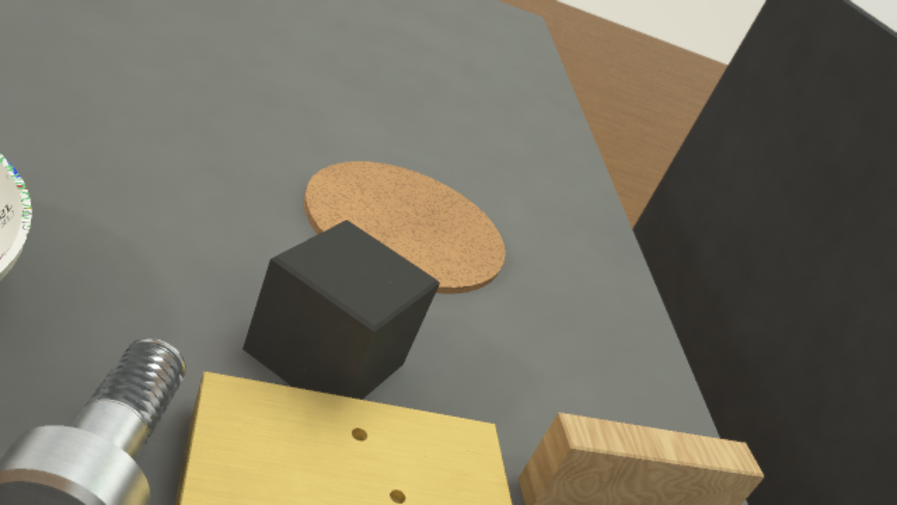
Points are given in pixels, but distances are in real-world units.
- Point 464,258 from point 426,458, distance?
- 150 millimetres
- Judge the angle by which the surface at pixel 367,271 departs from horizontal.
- 0 deg
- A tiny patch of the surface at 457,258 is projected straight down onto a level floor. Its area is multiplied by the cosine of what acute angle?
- 0 deg
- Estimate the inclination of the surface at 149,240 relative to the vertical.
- 90 deg
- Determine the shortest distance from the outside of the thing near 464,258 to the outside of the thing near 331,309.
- 38 millimetres
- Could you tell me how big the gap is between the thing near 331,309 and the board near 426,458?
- 5 millimetres
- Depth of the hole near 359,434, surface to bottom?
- 4 millimetres
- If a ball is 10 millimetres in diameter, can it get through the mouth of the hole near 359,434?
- no
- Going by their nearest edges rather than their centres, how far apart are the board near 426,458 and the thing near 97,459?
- 5 millimetres
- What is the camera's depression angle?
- 31 deg
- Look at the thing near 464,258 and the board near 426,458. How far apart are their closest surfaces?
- 94 millimetres
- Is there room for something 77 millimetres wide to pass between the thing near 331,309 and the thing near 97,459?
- no
